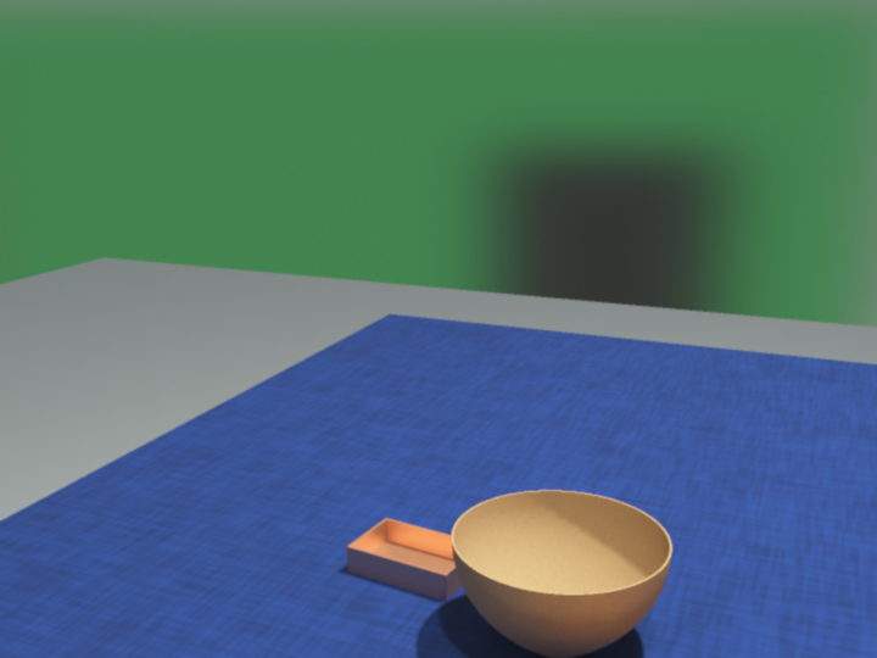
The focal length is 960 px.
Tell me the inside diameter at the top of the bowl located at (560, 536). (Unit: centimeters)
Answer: 14 cm
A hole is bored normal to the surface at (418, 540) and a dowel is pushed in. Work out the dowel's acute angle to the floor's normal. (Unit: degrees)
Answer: 90°
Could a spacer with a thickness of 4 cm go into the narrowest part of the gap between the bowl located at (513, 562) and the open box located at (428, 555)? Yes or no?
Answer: No
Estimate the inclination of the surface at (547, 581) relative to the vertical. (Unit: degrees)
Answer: 45°
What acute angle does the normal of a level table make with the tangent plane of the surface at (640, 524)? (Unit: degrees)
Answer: 6°
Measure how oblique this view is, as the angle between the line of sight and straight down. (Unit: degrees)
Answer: 75°
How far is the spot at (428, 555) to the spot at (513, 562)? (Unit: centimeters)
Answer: 9 cm
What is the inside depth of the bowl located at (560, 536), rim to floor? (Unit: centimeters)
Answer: 7 cm
